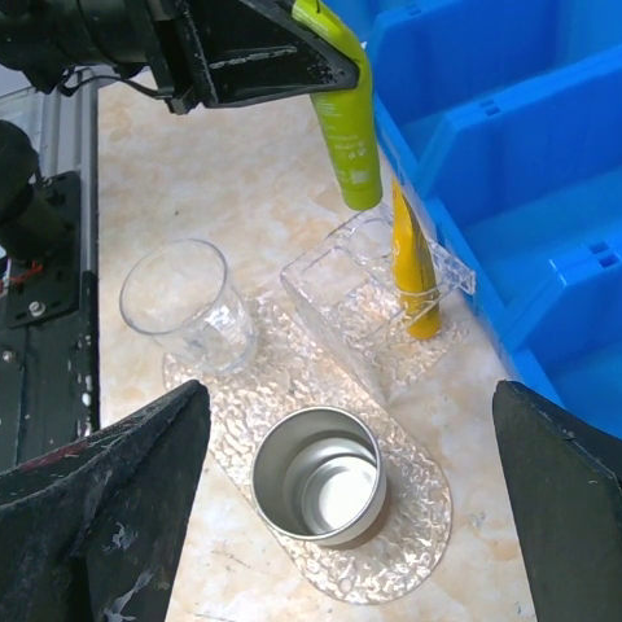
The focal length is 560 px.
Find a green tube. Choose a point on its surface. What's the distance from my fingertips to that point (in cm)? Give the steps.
Where the fingertips would meet: pixel (354, 392), depth ≈ 14.9 cm
Green tube: pixel (344, 106), depth ≈ 31.4 cm
Forward = object depth − fingertip depth = 31.4 − 14.9 = 16.5 cm
Right of the fingertips ≈ -1.1 cm
Down from the fingertips ≈ -13.7 cm
Straight-line distance = √(forward² + right² + down²) = √(16.5² + (-1.1)² + (-13.7)²) = 21.5 cm
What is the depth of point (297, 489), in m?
0.365
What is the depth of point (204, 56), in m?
0.289
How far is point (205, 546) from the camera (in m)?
0.397
